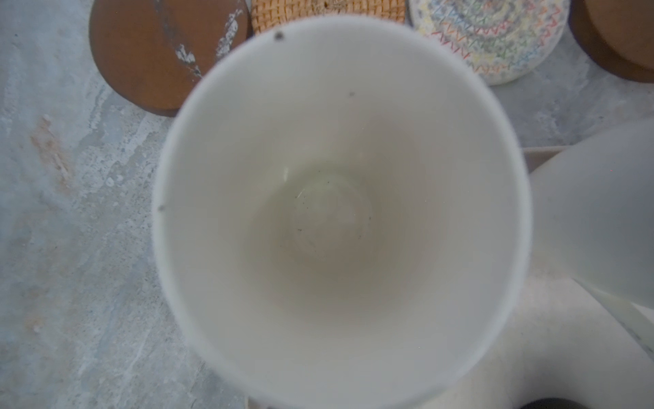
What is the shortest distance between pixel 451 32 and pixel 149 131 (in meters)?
0.219

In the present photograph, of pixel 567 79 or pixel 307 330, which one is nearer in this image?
pixel 307 330

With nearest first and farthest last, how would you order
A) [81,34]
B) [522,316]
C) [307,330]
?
[307,330]
[522,316]
[81,34]

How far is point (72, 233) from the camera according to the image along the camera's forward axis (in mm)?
162

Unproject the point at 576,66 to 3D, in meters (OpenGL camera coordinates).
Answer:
(0.174, 0.092, -0.156)

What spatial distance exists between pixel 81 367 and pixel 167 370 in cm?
6.1

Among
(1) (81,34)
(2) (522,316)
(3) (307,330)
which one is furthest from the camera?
(1) (81,34)

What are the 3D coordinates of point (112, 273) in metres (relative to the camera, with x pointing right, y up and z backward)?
(-0.146, -0.041, -0.160)

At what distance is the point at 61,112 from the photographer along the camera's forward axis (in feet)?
0.545

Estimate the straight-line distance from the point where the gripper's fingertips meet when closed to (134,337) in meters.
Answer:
0.146

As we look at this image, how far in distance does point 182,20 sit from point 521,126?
24.0cm

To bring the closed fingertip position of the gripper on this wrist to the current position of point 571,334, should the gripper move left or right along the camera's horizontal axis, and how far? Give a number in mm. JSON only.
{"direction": "right", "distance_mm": 160}

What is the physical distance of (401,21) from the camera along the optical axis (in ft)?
0.514

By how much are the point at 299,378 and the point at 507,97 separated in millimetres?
201

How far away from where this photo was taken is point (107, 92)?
16.6cm

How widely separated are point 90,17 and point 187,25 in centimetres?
6.8

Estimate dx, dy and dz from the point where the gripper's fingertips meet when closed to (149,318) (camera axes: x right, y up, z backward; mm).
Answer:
(-118, -19, -63)

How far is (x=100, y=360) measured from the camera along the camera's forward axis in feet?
0.516

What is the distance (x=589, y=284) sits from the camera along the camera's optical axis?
0.102m

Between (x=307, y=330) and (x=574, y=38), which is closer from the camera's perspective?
(x=307, y=330)

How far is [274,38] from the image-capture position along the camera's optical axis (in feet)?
0.158

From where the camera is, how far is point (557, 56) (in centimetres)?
15.7

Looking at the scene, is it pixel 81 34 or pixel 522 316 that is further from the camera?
pixel 81 34

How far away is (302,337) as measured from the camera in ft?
0.197

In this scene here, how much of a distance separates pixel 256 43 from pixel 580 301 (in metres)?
0.223

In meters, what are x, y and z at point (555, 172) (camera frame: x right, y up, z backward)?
(0.117, 0.018, -0.115)

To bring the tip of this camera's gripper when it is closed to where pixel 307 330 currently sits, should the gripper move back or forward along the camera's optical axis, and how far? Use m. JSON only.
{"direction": "back", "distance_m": 0.030}
